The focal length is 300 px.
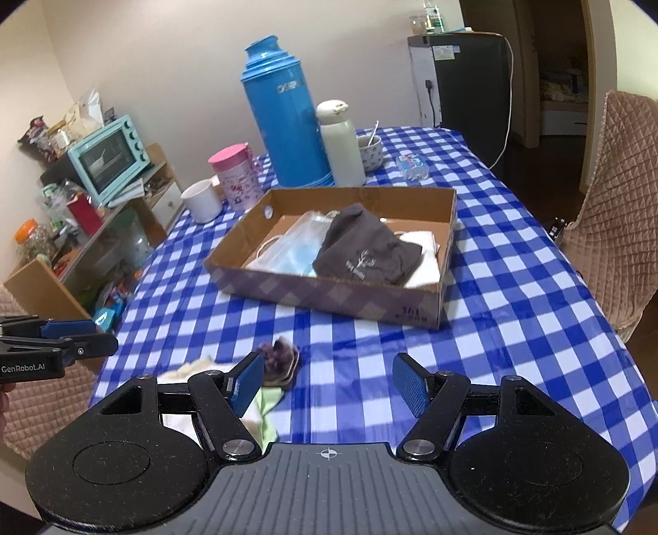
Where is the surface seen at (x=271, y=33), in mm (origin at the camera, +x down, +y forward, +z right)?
(-1015, 920, -229)

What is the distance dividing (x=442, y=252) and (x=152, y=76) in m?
1.427

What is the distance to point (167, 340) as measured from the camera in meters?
0.433

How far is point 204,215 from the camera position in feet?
2.199

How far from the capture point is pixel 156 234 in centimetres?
121.4

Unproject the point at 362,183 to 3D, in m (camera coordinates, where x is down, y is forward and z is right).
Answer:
(-0.210, 0.614, 0.070)

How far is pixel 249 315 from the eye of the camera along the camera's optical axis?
16.84 inches

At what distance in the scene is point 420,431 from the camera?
0.063 m

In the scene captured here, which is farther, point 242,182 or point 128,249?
point 128,249

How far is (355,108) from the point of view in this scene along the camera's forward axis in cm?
115.9

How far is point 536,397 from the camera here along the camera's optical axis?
0.069 m

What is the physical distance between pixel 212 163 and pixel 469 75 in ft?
2.834

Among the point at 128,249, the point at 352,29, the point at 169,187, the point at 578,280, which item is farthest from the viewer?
the point at 169,187

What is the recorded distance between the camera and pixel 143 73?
3.153 feet

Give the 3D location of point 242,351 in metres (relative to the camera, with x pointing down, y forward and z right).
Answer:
(0.087, 0.383, -0.112)

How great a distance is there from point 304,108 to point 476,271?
0.439 meters

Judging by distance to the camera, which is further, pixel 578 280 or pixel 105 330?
pixel 105 330

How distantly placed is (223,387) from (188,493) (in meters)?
0.054

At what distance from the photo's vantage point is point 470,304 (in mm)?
346

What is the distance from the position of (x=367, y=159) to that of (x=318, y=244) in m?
0.271

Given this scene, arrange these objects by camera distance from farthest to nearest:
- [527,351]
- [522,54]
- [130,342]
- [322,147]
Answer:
[522,54] → [322,147] → [130,342] → [527,351]

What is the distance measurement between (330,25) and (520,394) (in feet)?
4.422
